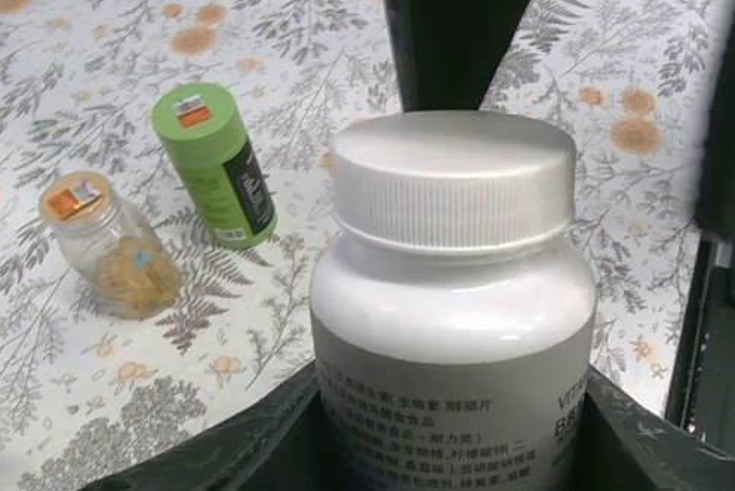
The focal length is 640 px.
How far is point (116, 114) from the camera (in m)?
0.527
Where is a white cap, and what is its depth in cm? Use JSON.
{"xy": [451, 178], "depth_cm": 8.6}
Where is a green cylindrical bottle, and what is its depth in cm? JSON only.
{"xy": [197, 123], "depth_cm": 37.0}
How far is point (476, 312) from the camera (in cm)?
9.3
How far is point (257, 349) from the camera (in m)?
0.410
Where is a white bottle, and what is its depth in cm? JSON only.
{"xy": [451, 287], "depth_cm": 9.4}
